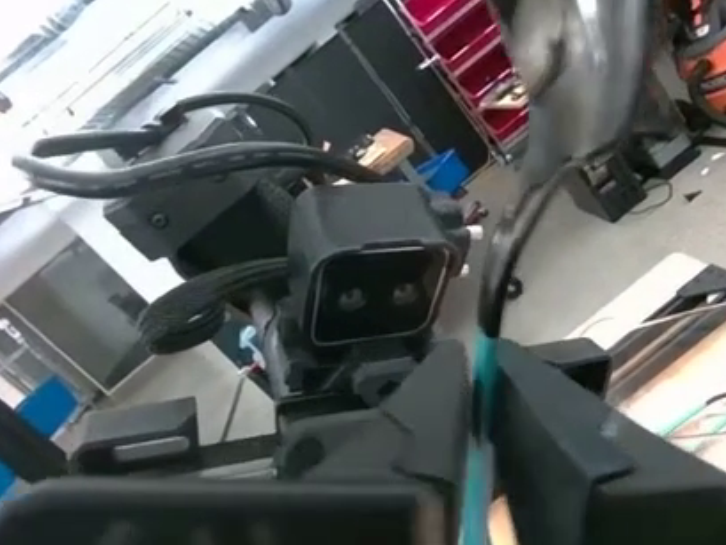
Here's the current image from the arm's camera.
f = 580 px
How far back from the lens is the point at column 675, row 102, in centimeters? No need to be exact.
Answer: It's about 284 centimeters away.
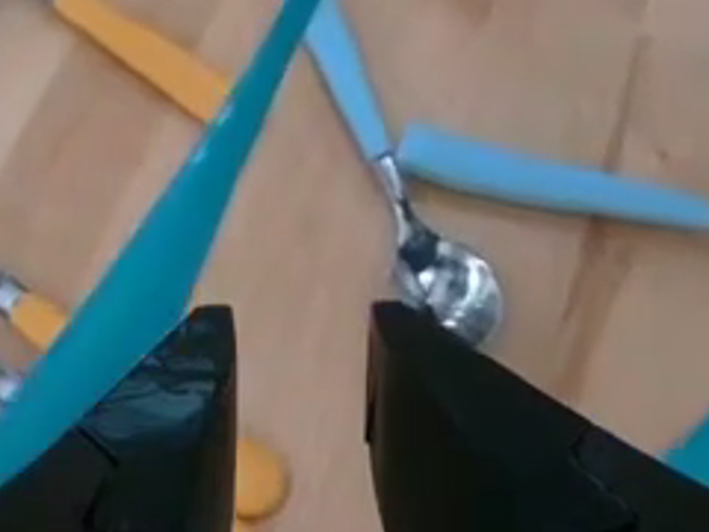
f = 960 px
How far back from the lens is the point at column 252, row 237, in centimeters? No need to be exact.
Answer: It's about 30 centimeters away.
